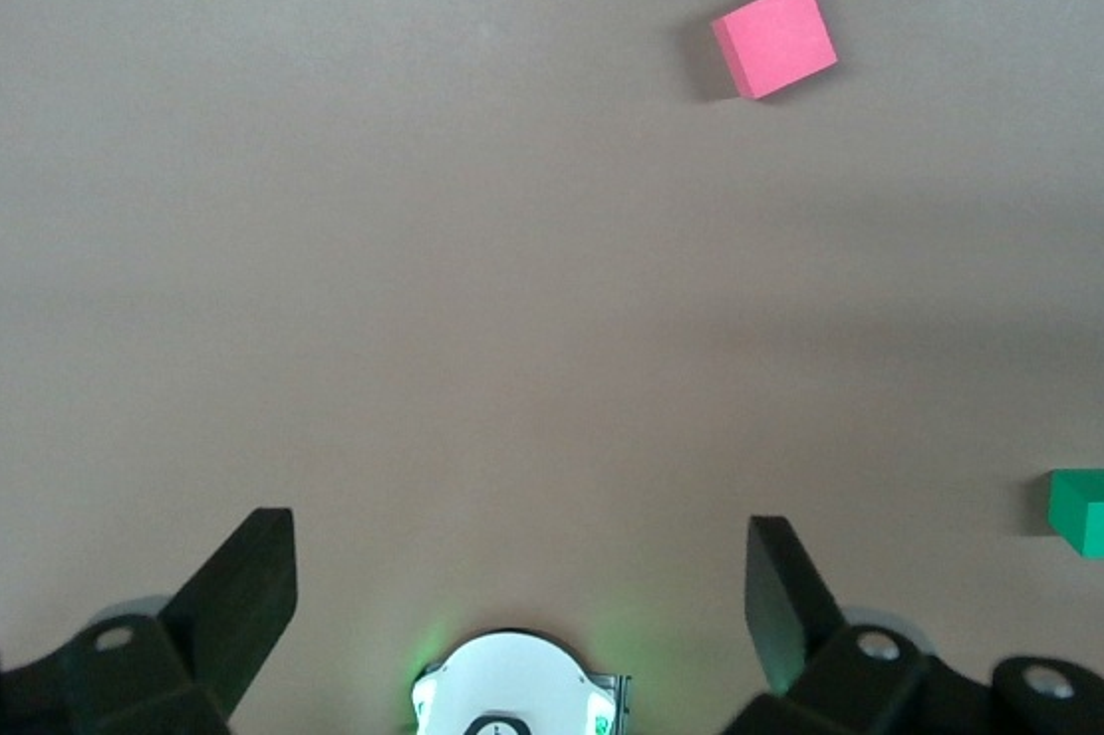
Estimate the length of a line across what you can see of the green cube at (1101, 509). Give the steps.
Real span ≈ 6.9 cm
Edges: (1101, 469), (1101, 557)
Span in pixels = 557 − 469 = 88 px
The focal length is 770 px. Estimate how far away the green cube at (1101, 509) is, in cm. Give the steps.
Distance from the camera = focal length × real span ÷ span in pixels = 770 × 6.9 ÷ 88 = 60.4 cm
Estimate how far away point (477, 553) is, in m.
0.686
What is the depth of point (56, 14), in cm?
59.1
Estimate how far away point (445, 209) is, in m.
0.611
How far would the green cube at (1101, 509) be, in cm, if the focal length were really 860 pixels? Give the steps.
Distance from the camera = focal length × real span ÷ span in pixels = 860 × 6.9 ÷ 88 = 67.4 cm
